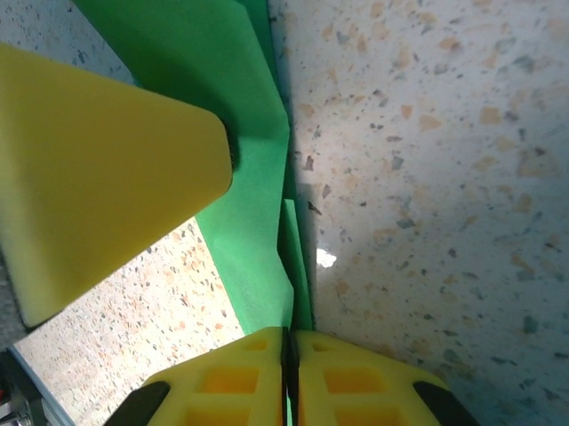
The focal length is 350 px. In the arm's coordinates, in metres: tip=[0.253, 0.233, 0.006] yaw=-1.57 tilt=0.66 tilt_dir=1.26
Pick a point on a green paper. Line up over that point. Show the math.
Green paper: pixel (198, 52)
Going straight down, the gripper lands at: (294, 342)
Error right in the picture ≈ -0.021 m
Error up in the picture ≈ 0.074 m
Picture right, in the arm's axes = (cos(yaw), sin(yaw)) = (cos(-1.57), sin(-1.57)) = (0.001, -1.000)
Picture up, in the arm's axes = (-sin(yaw), cos(yaw)) = (1.000, 0.001)
Move = error right × picture right + error up × picture up = -0.021 × (0.001, -1.000) + 0.074 × (1.000, 0.001) = (0.074, 0.021) m
Goal = tip + move = (0.253, 0.233) + (0.074, 0.021) = (0.327, 0.254) m
Length of the move = √(0.074² + 0.021²) = 0.077 m
Lined up to begin with (within 0.02 m)? 0.077 ≥ 0.02, so no
